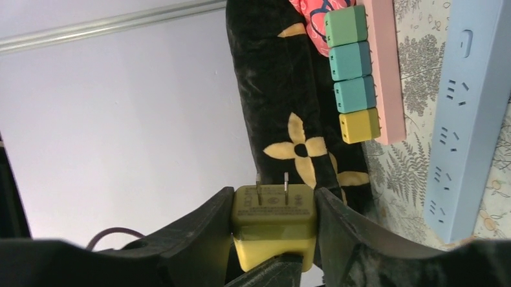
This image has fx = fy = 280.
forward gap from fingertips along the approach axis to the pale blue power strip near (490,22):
96 mm
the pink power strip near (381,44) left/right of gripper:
right
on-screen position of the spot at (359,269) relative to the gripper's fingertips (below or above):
below
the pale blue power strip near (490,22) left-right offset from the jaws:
135 mm right
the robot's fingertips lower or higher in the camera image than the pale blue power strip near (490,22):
lower
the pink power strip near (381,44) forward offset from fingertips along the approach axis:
233 mm
